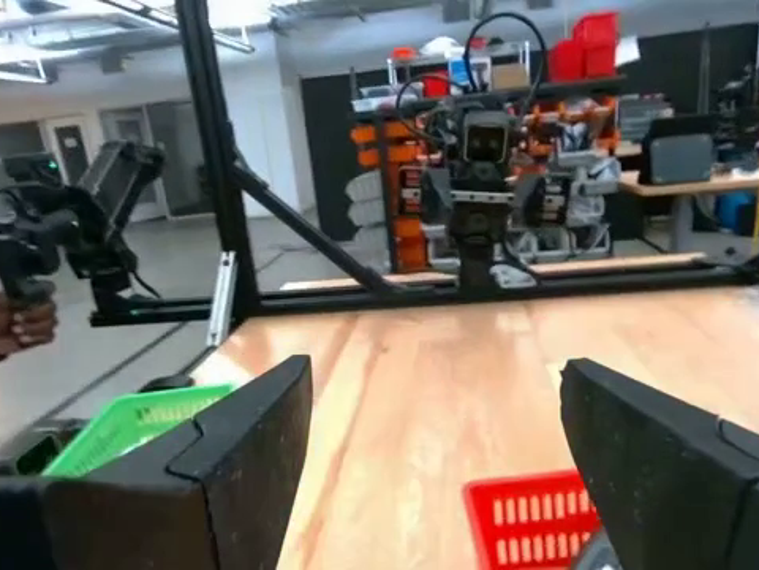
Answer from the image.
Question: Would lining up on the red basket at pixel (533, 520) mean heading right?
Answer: Yes

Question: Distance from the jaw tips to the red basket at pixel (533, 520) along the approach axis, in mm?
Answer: 126 mm

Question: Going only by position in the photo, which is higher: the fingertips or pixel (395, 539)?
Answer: The fingertips

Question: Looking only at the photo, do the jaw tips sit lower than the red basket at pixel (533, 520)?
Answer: No

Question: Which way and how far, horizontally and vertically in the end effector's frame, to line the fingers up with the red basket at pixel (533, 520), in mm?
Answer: Right: 74 mm, down: 167 mm

